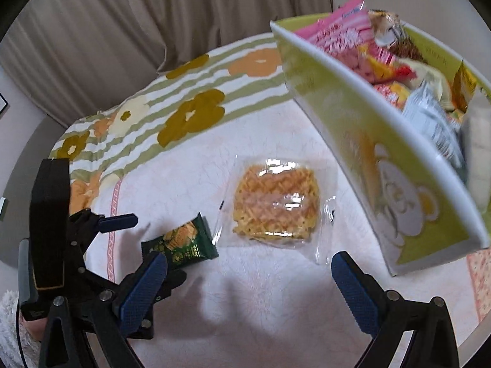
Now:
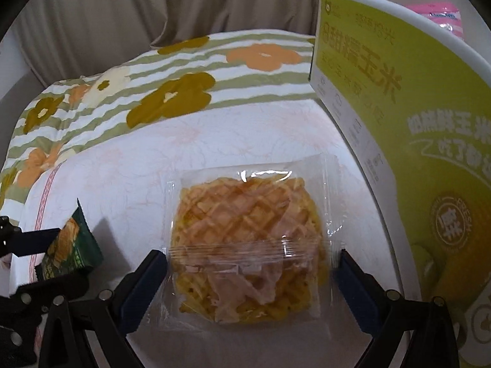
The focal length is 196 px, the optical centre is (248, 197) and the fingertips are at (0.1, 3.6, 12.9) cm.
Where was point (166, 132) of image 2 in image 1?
[200, 142]
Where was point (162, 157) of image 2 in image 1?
[203, 157]
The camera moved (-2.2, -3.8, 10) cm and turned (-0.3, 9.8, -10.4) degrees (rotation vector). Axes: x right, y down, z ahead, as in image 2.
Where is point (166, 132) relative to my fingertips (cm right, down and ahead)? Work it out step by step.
Match in image 1: (200, 142)
Lens distortion: too large to triangulate
Estimated depth ≈ 17.4 cm
Right of the camera ≈ -8.1 cm
Down from the camera ≈ -6.5 cm
From the fingertips = (right, down, depth) − fingertips = (-8.1, -6.5, 17.4) − (0.1, 3.6, 12.9) = (-8.2, -10.1, 4.5) cm
If I closed now, would that point be between the fingertips? no
